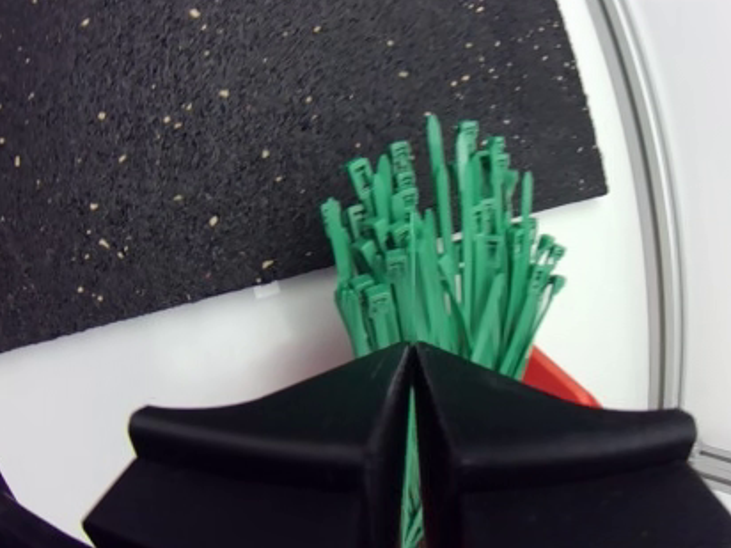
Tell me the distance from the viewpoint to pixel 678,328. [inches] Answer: Approximately 14.3 in.
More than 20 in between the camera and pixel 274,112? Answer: no
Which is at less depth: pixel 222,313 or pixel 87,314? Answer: Pixel 87,314, by the look of it.
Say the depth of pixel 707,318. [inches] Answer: That's 13.7 in.
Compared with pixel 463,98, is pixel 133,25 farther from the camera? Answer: no
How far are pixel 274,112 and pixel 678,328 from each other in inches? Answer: Straight line: 18.4 in.
